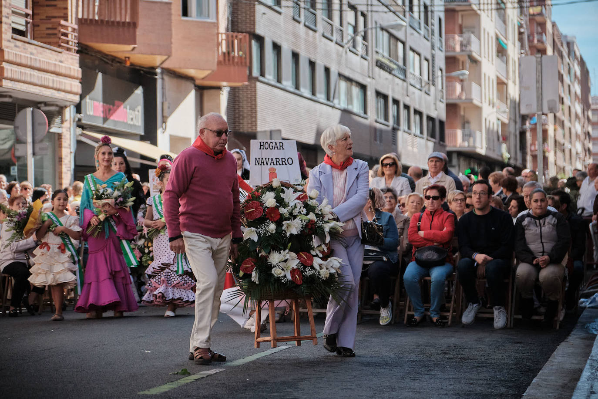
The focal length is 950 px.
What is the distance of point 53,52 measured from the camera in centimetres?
2214

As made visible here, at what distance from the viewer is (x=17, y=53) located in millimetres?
20828

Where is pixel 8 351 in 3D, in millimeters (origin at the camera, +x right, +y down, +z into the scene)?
(-2738, 1434, 8977)

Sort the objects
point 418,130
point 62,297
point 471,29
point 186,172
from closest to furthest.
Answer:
point 186,172 < point 62,297 < point 418,130 < point 471,29

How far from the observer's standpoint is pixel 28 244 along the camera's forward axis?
13.5 metres

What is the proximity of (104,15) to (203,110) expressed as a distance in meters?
7.06

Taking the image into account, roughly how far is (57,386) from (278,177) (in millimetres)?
5511

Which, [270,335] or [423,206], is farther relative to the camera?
[423,206]

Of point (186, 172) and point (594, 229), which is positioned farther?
point (594, 229)

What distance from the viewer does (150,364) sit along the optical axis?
8016 mm

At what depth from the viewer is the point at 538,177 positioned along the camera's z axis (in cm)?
1781

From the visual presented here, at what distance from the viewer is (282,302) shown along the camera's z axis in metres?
9.82

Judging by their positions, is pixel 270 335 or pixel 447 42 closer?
pixel 270 335

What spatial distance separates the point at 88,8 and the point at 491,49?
52.4 meters

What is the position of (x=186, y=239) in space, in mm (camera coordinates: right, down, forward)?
(-955, 342, 8086)

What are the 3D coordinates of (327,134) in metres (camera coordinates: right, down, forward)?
(0.26, -0.58, 8.62)

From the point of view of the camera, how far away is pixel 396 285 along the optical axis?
1200cm

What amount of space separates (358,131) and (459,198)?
31.2 metres

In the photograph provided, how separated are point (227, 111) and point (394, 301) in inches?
789

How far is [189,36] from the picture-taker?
27.7 m

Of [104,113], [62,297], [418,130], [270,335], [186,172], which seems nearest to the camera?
[186,172]

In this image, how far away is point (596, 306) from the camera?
13.4 m

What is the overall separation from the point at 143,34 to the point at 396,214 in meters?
14.3
